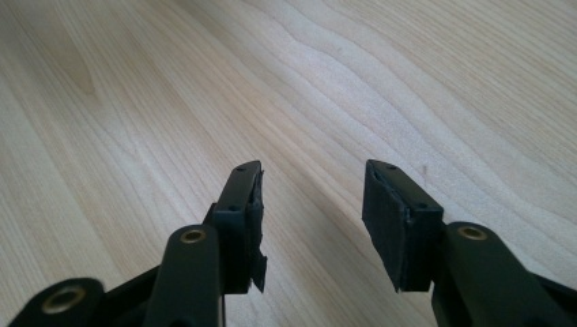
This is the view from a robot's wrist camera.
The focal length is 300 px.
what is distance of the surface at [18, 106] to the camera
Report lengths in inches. 6.9in
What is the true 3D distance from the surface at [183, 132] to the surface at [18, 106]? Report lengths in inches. 4.3in
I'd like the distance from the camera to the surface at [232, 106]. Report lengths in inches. 6.2in
